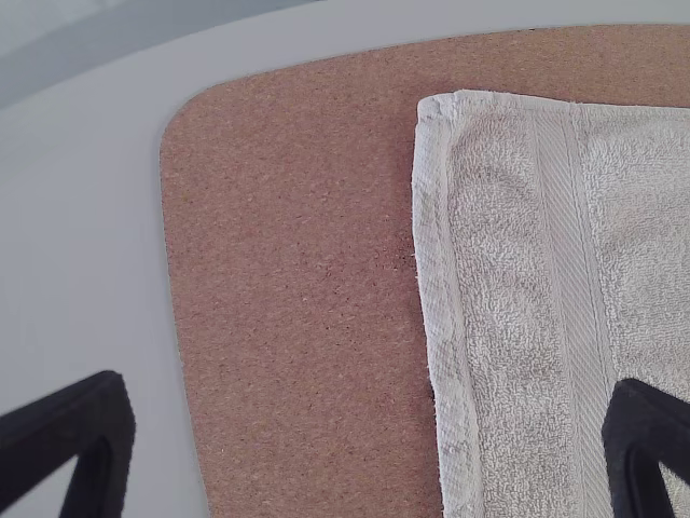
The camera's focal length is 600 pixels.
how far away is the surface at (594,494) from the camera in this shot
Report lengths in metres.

0.246 m

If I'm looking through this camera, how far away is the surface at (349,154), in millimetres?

294 mm

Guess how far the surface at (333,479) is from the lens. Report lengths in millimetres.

256 mm

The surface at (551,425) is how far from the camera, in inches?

10.1 in

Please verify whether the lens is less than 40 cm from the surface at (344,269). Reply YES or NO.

YES

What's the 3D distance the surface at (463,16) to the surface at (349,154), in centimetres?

11.3 cm

